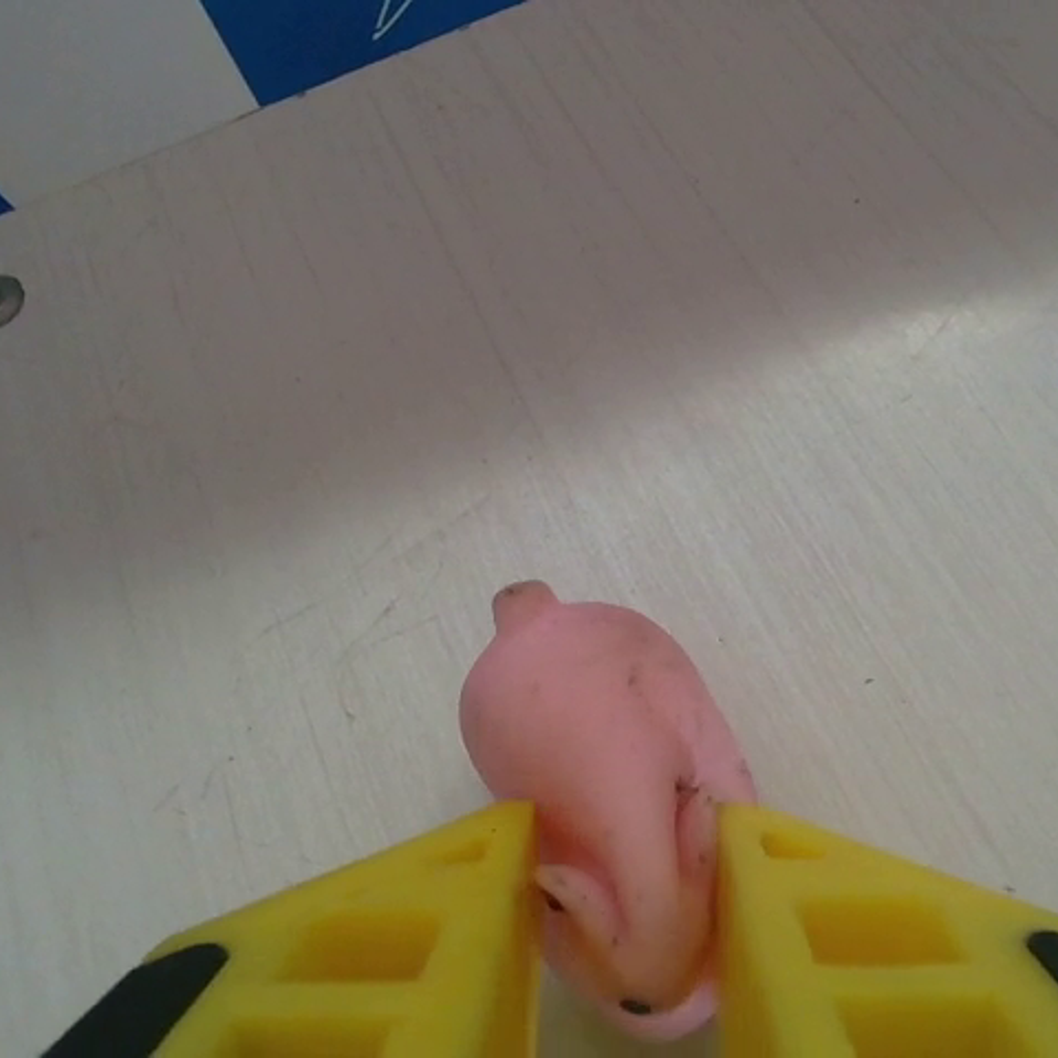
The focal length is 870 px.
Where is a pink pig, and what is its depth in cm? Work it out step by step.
Location: (578, 717)
Opposite edges: (540, 832), (744, 754)
Span in pixels = sqrt((744 - 540)^2 + (832 - 754)^2) = 218 px
Real span ≈ 2.4 cm
Distance = focal length * real span / span in pixels = 870 * 2.4 / 218 = 9.6 cm
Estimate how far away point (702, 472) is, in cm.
12.5
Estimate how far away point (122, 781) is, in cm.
11.5
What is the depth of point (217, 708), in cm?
11.8
